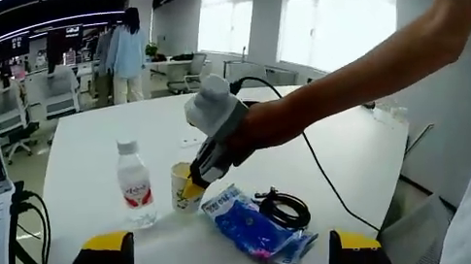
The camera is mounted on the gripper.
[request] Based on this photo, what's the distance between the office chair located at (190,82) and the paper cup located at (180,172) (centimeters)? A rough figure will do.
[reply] 316 centimeters
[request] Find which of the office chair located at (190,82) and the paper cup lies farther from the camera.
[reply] The office chair
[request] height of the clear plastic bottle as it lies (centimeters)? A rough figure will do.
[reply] 17 centimeters
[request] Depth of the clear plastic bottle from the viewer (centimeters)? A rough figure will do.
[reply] 28 centimeters
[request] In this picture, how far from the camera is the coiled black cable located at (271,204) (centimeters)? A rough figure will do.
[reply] 40 centimeters
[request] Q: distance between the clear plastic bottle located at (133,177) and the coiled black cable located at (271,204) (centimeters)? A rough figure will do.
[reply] 27 centimeters
